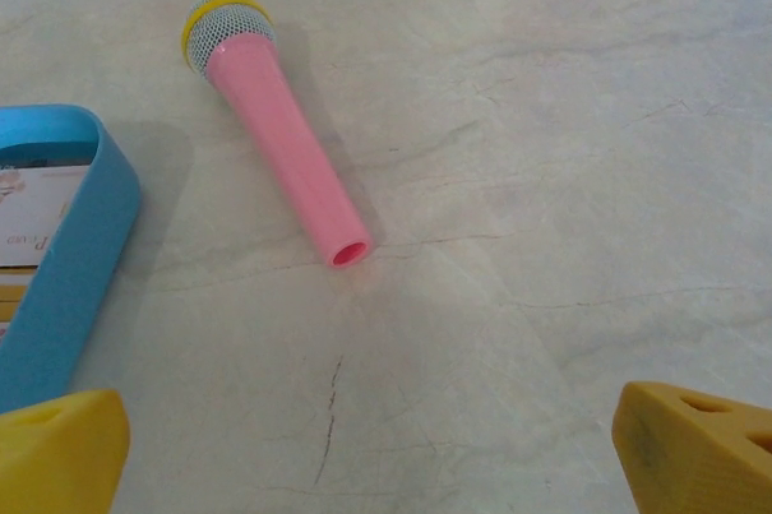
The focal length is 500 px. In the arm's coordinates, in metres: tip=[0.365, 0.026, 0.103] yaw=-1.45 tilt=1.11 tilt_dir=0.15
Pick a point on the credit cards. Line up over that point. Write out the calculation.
Credit cards: pixel (4, 237)
Where the gripper would land: (391, 497)
Gap right in the picture ≈ -0.165 m
Gap up in the picture ≈ 0.101 m
Picture right, in the arm's axes = (cos(yaw), sin(yaw)) = (cos(-1.45), sin(-1.45)) = (0.121, -0.993)
Picture up, in the arm's axes = (-sin(yaw), cos(yaw)) = (0.993, 0.121)
Move = gap right × picture right + gap up × picture up = -0.165 × (0.121, -0.993) + 0.101 × (0.993, 0.121) = (0.080, 0.176) m
Goal = tip + move = (0.365, 0.026) + (0.080, 0.176) = (0.445, 0.202) m
Length of the move = √(0.080² + 0.176²) = 0.193 m
Already lined up (within 0.02 m)? 0.193 ≥ 0.02, so no
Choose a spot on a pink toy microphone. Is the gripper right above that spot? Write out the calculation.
Pink toy microphone: pixel (278, 142)
Where the gripper would land: (391, 497)
Gap right in the picture ≈ -0.045 m
Gap up in the picture ≈ 0.142 m
Picture right, in the arm's axes = (cos(yaw), sin(yaw)) = (cos(-1.45), sin(-1.45)) = (0.121, -0.993)
Picture up, in the arm's axes = (-sin(yaw), cos(yaw)) = (0.993, 0.121)
Move = gap right × picture right + gap up × picture up = -0.045 × (0.121, -0.993) + 0.142 × (0.993, 0.121) = (0.136, 0.062) m
Goal = tip + move = (0.365, 0.026) + (0.136, 0.062) = (0.501, 0.088) m
Length of the move = √(0.136² + 0.062²) = 0.149 m
Lined up (within 0.02 m)? 0.149 ≥ 0.02, so no
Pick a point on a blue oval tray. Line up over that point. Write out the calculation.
Blue oval tray: pixel (74, 263)
Where the gripper would land: (391, 497)
Gap right in the picture ≈ -0.123 m
Gap up in the picture ≈ 0.081 m
Picture right, in the arm's axes = (cos(yaw), sin(yaw)) = (cos(-1.45), sin(-1.45)) = (0.121, -0.993)
Picture up, in the arm's axes = (-sin(yaw), cos(yaw)) = (0.993, 0.121)
Move = gap right × picture right + gap up × picture up = -0.123 × (0.121, -0.993) + 0.081 × (0.993, 0.121) = (0.066, 0.132) m
Goal = tip + move = (0.365, 0.026) + (0.066, 0.132) = (0.431, 0.158) m
Length of the move = √(0.066² + 0.132²) = 0.148 m
Already lined up (within 0.02 m)? 0.148 ≥ 0.02, so no
